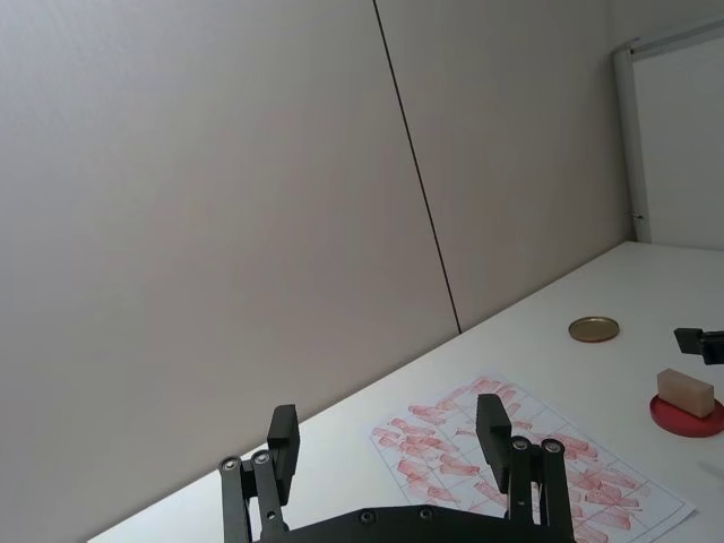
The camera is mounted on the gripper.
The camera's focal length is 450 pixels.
What's the depth of point (8, 243) in this frame?
Answer: 455 mm
What's the depth of point (570, 313) in this frame?
Answer: 698 mm
What's the depth of point (458, 274) in this frame?
Answer: 723 mm
